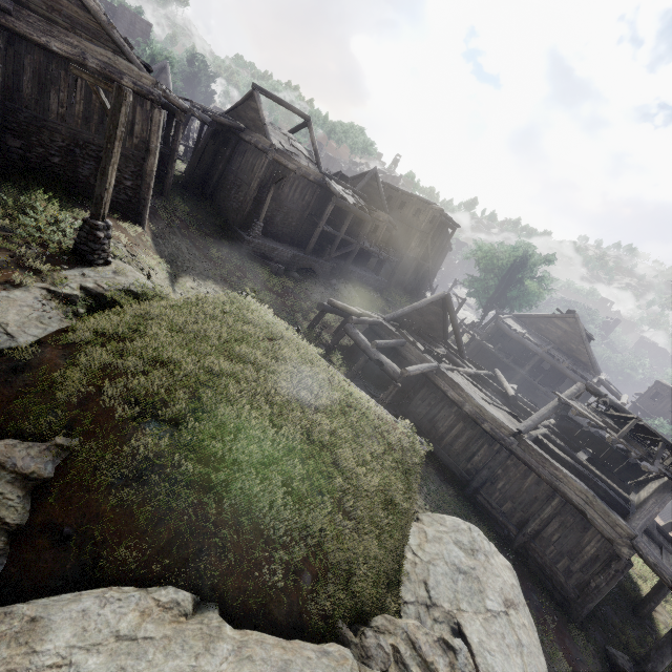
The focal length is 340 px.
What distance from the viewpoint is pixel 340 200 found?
2567 centimetres

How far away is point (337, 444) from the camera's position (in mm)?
7641

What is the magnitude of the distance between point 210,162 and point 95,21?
1564 cm

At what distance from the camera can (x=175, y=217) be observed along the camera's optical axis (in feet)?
64.9

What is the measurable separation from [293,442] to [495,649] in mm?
7033

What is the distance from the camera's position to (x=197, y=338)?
7.96m

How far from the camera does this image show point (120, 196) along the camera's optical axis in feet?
48.5

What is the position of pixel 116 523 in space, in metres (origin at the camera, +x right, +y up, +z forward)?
(-3.35, -2.86, 5.12)

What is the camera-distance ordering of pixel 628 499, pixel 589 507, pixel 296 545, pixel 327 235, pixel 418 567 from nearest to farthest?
pixel 296 545 → pixel 418 567 → pixel 589 507 → pixel 628 499 → pixel 327 235

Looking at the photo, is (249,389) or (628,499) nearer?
(249,389)

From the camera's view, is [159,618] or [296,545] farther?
[296,545]

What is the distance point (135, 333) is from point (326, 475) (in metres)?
5.24

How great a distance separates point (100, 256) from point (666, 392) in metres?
43.5

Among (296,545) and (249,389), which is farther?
(249,389)

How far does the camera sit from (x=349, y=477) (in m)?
7.38

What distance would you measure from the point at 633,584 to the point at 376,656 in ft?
59.9

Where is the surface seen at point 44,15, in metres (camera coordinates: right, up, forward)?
(-9.67, 10.64, 11.15)

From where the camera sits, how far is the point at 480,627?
329 inches

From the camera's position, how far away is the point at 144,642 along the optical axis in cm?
402

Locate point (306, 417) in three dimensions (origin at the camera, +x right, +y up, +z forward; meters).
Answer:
(-0.71, -1.92, 7.93)

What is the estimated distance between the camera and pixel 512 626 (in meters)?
8.91

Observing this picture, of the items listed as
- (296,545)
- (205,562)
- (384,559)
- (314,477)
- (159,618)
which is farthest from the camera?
(384,559)

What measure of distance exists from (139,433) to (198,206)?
903 inches
